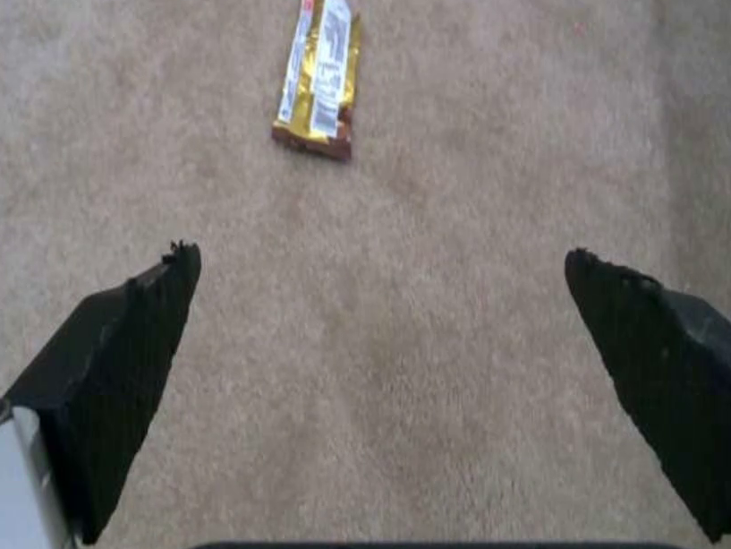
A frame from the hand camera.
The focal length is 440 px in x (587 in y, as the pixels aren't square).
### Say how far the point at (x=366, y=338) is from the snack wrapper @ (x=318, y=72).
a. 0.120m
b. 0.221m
b

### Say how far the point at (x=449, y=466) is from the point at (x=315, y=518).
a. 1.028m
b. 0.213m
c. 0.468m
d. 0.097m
d

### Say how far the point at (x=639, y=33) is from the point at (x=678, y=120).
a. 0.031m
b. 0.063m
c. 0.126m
c

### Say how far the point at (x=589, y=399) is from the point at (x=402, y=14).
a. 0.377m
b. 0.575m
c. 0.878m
a

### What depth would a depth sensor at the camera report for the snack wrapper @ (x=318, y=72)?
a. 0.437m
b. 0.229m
a

